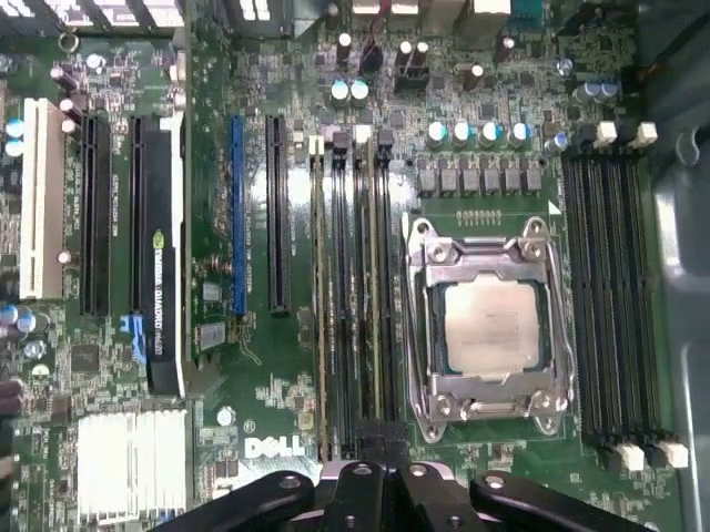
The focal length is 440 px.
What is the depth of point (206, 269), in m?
0.148
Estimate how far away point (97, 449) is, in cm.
18.1
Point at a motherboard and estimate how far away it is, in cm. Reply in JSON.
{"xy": [351, 222], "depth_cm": 20.5}
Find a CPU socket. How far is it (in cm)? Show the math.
Position in the image: (489, 349)
Edges: (405, 330), (566, 319)
Span in pixels = √((566 - 405)² + (330 - 319)²) = 161 px
Real span ≈ 7.6 cm
Depth = focal length × real span / span in pixels = 440 × 7.6 / 161 = 20.8 cm
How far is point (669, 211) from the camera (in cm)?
21.6
